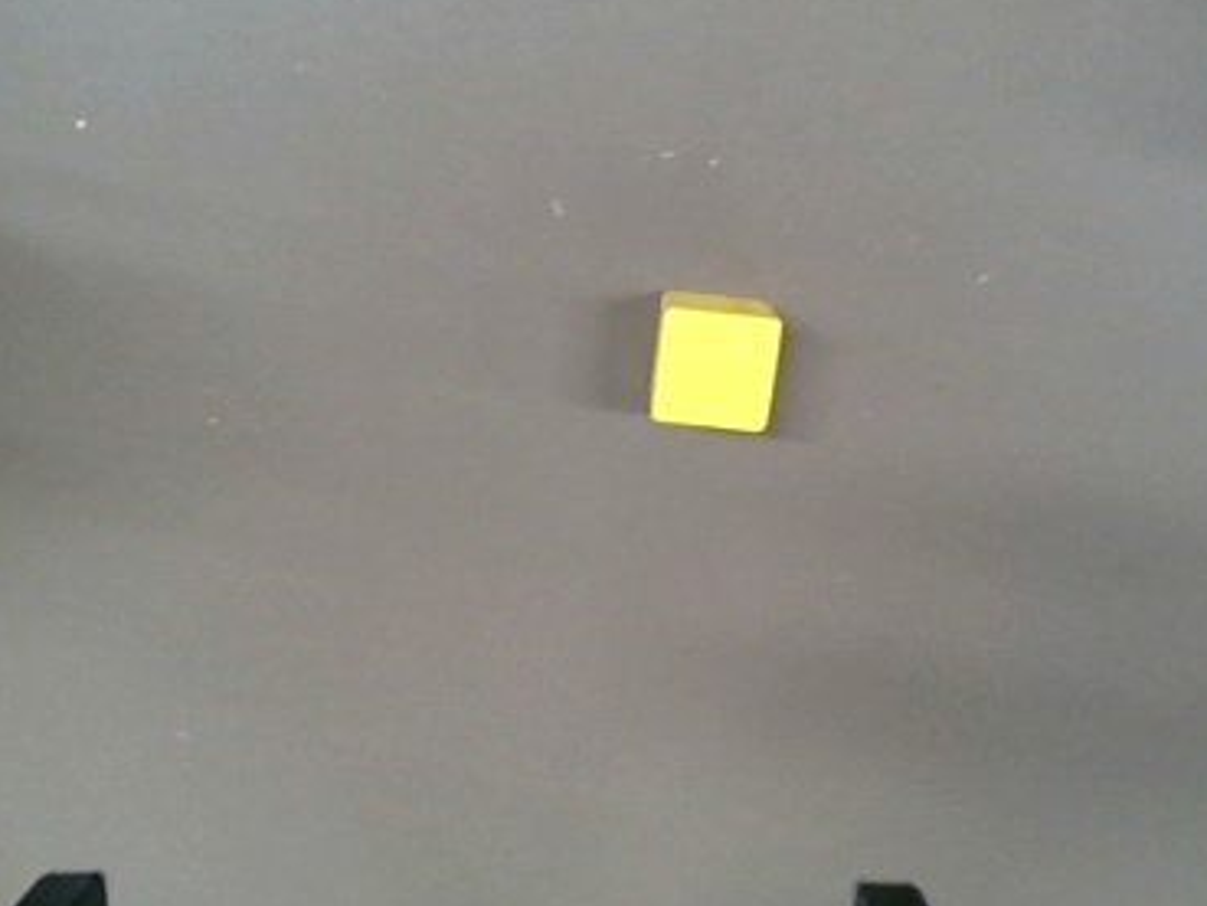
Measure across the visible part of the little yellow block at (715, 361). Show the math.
True size ≈ 5.0 cm
Endpoints: (659, 355), (776, 368)
Size in pixels = sqrt((776 - 659)^2 + (368 - 355)^2) = 118 px
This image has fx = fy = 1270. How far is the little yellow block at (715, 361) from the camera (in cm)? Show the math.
Depth = focal length * true size / size in pixels = 1270 * 5.0 / 118 = 53.8 cm
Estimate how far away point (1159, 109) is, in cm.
54.2
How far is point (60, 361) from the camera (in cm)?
60.6
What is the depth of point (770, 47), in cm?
54.6
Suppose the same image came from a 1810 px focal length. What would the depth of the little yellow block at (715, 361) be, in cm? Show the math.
Depth = focal length * true size / size in pixels = 1810 * 5.0 / 118 = 76.7 cm
